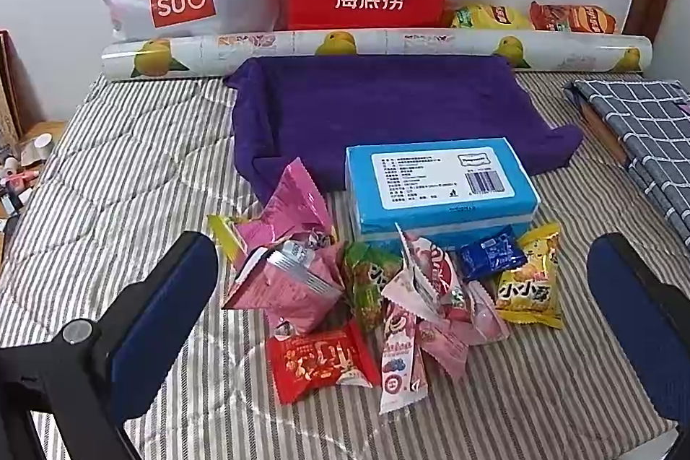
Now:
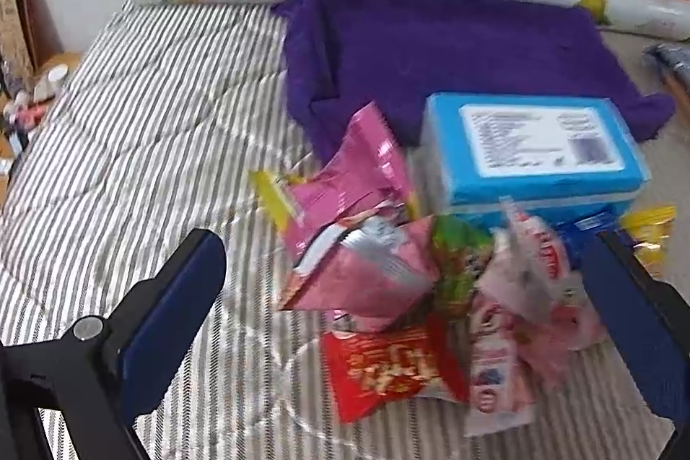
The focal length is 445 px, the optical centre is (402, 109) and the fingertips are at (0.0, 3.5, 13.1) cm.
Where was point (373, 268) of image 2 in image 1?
[292, 279]
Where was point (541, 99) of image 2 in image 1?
[446, 142]
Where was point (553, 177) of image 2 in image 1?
[448, 206]
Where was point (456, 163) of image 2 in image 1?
[365, 201]
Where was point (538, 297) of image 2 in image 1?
[427, 301]
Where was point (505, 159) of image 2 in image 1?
[406, 194]
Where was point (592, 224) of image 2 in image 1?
[491, 244]
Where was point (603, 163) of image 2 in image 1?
[494, 192]
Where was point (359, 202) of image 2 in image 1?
[286, 233]
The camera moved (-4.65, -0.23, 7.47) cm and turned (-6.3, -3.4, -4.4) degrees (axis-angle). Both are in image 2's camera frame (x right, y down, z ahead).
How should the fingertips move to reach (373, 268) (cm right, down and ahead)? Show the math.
In image 1: (292, 279)
Lens distortion: too large to triangulate
Depth by eye ≈ 19.2 cm
Right of the camera ≈ -1.3 cm
Down from the camera ≈ 7.2 cm
From the fingertips = (right, down, depth) - fingertips = (-1.3, 7.2, 19.2) - (0.0, 3.5, 13.1) = (-1.3, 3.7, 6.1) cm
Between the fingers? no
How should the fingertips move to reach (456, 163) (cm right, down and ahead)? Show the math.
In image 1: (365, 201)
Lens distortion: small
With the camera's turn undone = (365, 201) rotated by (6.3, 3.4, 4.4) degrees = (387, 149)
Disparity in x = 387 - 456 = -69 px
Pixels from centre = 387 - 402 = -15 px
Depth = (focal length × move right - pixels from centre × move ahead) / disparity = (445 × (-4.65) - (-15) × 7.47) / (-69) = (-2069.25 - (-112.05)) / (-69) = -1957.2 / (-69) = 28.4 cm
Right of the camera = (x - centre x) × depth / focal length = (456 - 402) × 28.4 / 445 = 3.4 cm
Down from the camera = (y - centre y) × depth / focal length = (163 - 109) × 28.4 / 445 = 3.4 cm
From the fingertips = (right, down, depth) - fingertips = (3.4, 3.4, 28.4) - (0.0, 3.5, 13.1) = (3.4, -0.1, 15.3) cm
Between the fingers? no
